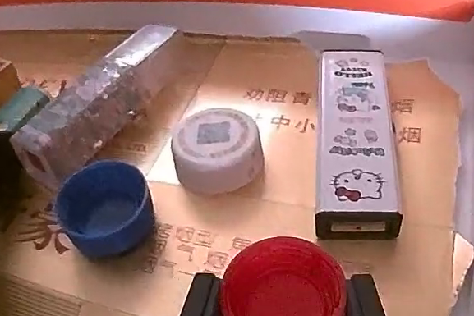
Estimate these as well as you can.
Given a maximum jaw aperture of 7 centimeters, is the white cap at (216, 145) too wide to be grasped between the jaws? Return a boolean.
False
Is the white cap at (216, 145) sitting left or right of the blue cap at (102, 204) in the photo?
Right
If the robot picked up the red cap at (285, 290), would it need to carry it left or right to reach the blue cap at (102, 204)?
Left
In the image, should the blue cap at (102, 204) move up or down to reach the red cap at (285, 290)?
Down
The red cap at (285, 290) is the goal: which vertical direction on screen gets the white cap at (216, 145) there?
Down
